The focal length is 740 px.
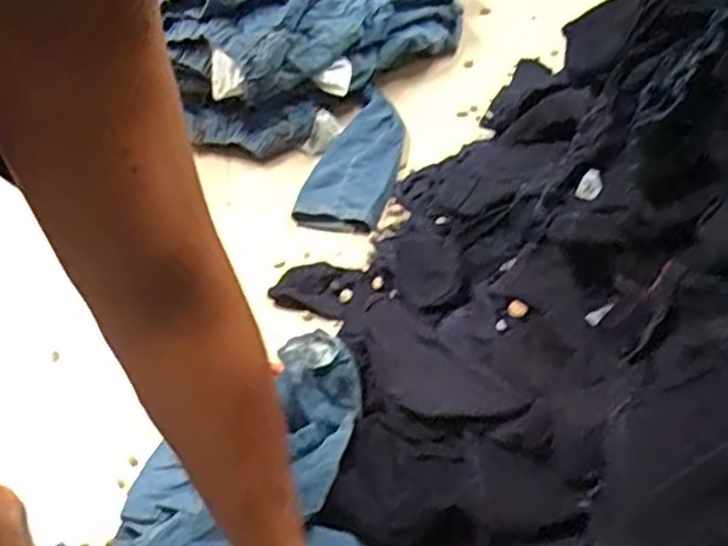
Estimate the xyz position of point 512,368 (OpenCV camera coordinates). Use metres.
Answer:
(0.148, 0.096, 0.750)

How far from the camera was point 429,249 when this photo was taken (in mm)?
1108

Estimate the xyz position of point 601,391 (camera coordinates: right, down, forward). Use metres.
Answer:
(0.197, 0.099, 0.628)

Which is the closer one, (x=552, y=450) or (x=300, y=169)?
(x=552, y=450)

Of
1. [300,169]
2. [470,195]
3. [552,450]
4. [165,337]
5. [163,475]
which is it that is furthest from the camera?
[300,169]

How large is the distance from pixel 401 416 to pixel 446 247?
31.7cm

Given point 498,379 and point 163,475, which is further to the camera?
point 163,475

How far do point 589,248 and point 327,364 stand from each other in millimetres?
408

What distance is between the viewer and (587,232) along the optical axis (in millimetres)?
705

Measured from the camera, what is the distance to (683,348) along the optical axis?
569mm

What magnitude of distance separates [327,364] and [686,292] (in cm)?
51.1

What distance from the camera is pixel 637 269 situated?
25.87 inches

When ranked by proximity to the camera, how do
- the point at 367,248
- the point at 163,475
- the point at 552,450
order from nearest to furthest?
the point at 552,450 → the point at 163,475 → the point at 367,248

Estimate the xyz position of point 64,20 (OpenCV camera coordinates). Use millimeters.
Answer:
(-118, -100, 286)

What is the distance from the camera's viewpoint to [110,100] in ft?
0.99

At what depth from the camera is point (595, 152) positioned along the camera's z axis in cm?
77.2

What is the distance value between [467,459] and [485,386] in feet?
0.24

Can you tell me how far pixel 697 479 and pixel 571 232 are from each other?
0.989ft

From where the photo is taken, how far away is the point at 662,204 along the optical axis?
0.62m

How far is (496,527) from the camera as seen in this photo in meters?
0.70

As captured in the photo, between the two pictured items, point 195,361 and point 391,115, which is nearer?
point 195,361

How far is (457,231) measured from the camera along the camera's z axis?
43.16 inches
